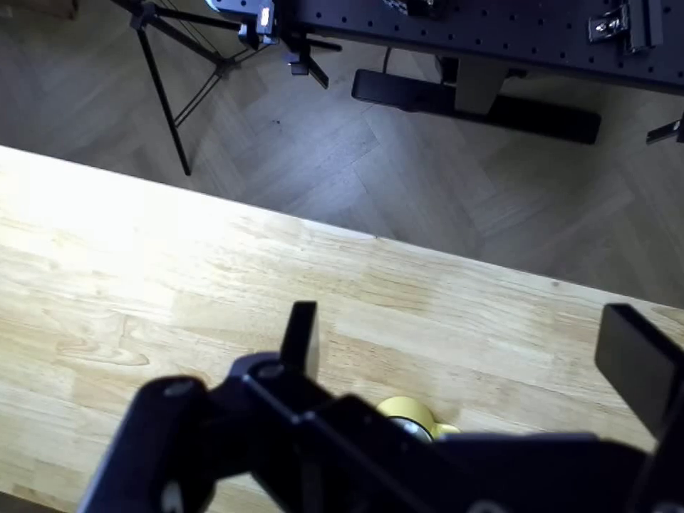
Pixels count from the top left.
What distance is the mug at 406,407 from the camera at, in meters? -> I'd say 0.649 meters.
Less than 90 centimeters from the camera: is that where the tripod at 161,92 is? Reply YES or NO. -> NO
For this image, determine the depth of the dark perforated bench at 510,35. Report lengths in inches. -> Maybe 24.7 inches.
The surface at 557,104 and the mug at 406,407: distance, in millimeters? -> Estimated: 930 millimeters.
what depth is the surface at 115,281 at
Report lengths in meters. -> I'd say 0.751 meters.
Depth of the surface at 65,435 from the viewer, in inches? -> 31.2 inches from the camera.
